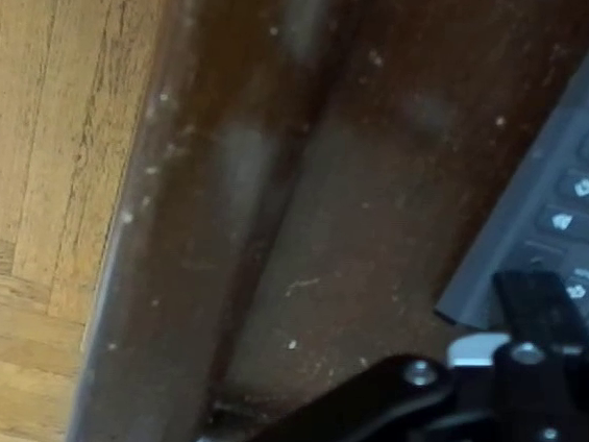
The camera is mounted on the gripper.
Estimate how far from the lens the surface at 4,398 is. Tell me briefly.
1.180 m.
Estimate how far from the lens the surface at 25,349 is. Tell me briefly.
1.121 m.
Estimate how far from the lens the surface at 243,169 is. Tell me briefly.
0.153 m.
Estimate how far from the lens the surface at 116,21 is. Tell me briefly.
0.845 m.
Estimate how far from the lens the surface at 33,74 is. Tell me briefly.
0.885 m.
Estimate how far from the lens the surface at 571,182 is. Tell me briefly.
0.151 m.
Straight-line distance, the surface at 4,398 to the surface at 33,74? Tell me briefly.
Looks like 0.534 m.
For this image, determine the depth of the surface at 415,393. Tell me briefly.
Close to 0.112 m.
